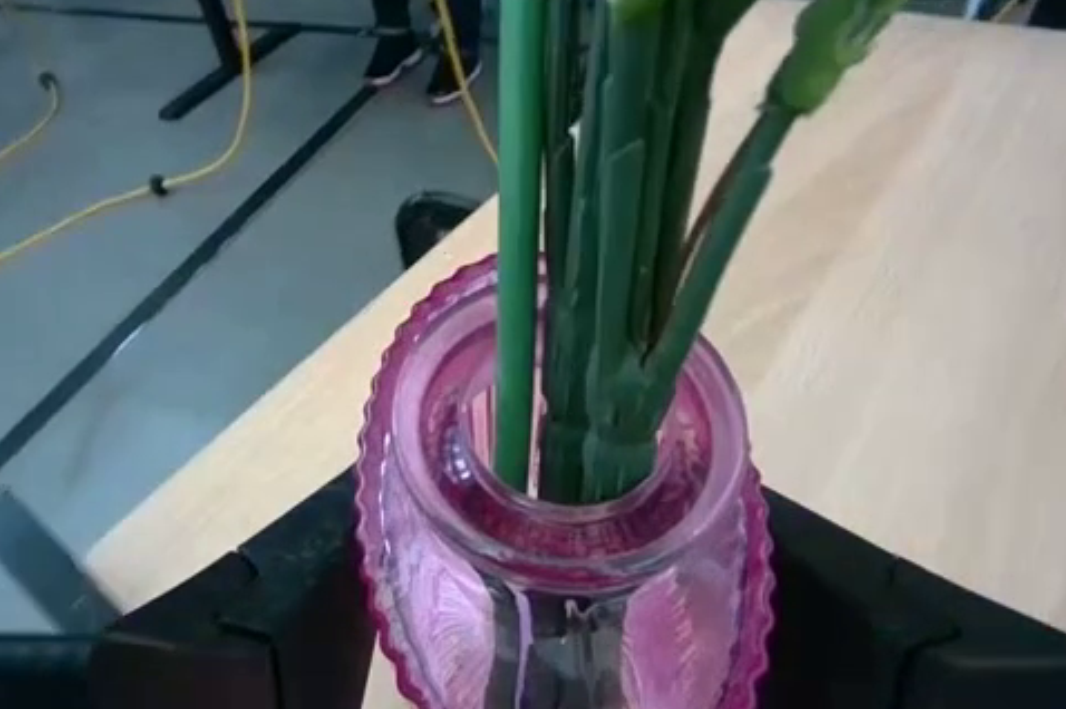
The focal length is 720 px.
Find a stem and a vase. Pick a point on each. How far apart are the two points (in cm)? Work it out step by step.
Stem: pixel (520, 299), depth ≈ 6.6 cm
Vase: pixel (574, 616), depth ≈ 6.8 cm
Difference in the image plane ≈ 3.0 cm
Depth difference = 6.8 - 6.6 = 0.2 cm
Total distance = √(difference in the image plane² + depth difference²) = √(3.0² + 0.2²) = 3.0 cm
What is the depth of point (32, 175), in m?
2.42
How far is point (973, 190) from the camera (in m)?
0.23
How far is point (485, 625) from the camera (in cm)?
7.0
